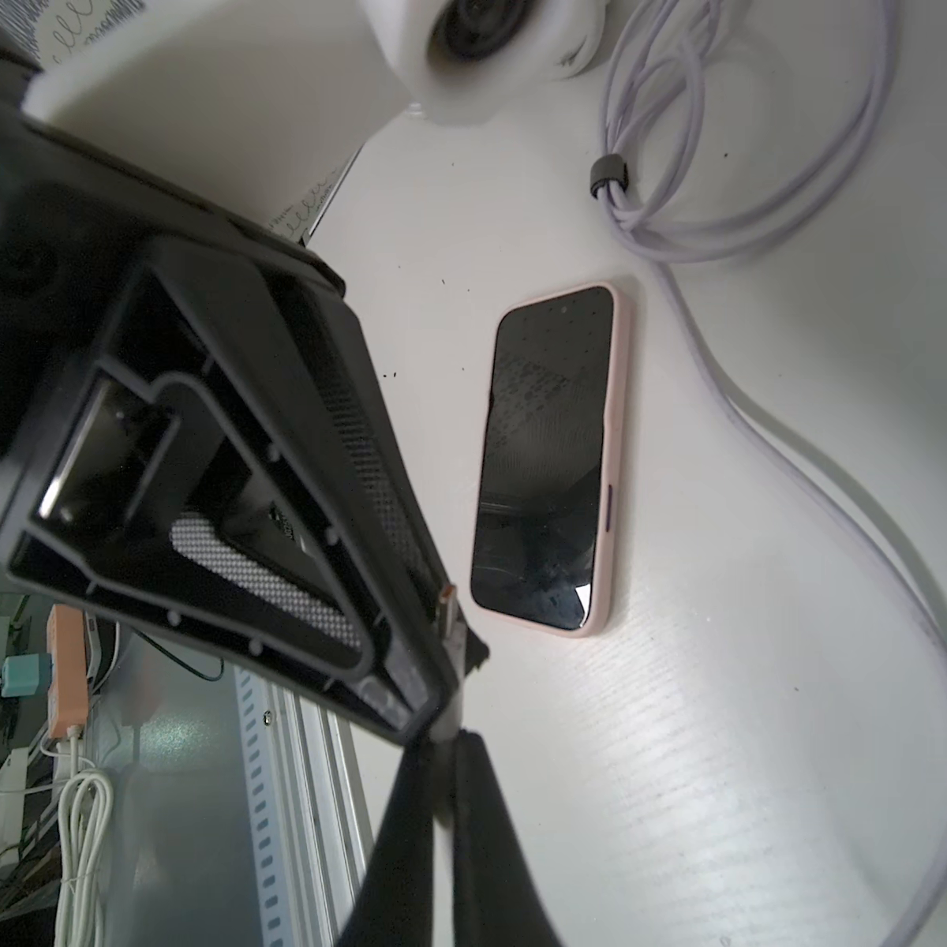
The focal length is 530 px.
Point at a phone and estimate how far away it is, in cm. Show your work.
Location: (548, 488)
Endpoints: (536, 627), (567, 291)
Size in the image = sqrt((567 - 536)**2 + (627 - 291)**2) = 337 px
Actual size ~ 15.5 cm
Depth = focal length * actual size / size in the image = 530 * 15.5 / 337 = 24.4 cm
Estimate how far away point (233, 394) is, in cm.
9.1
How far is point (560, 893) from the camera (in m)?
0.223
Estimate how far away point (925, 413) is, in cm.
16.6
